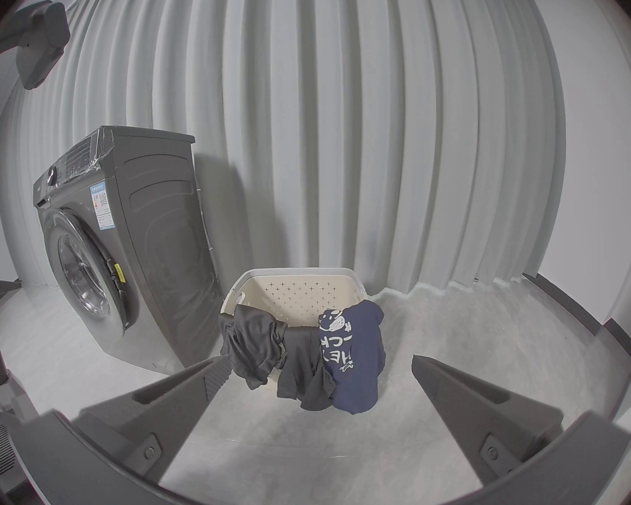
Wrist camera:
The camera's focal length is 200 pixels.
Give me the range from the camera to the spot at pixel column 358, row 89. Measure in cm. 68.1 cm
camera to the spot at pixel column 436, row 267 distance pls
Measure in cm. 102.1 cm
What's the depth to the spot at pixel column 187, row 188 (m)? 0.602 m
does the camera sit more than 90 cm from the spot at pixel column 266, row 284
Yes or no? no
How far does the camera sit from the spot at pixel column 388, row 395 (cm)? 53.6 cm
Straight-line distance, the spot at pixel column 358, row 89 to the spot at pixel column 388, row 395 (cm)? 118.4 cm
